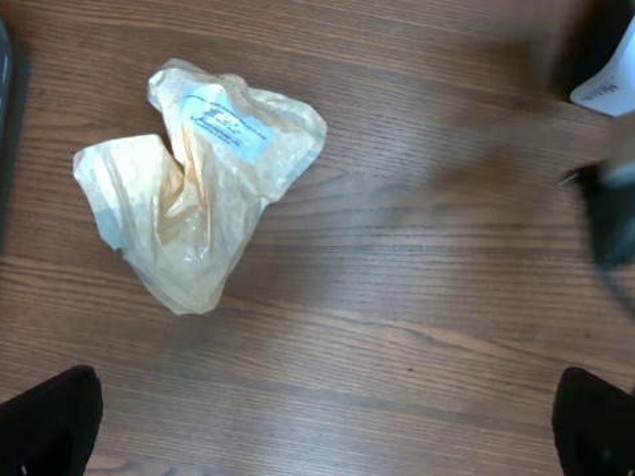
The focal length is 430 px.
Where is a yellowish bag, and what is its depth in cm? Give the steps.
Pixel: (177, 206)
Edges: (126, 258), (245, 83)
Apparent size = sqrt((245 - 126)^2 + (258 - 83)^2) = 212 px
Physical size: about 15.9 cm
Distance from the camera = focal length * physical size / apparent size = 430 * 15.9 / 212 = 32.2 cm
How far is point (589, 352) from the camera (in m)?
0.39
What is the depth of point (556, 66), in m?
0.37
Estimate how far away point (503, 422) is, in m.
0.39
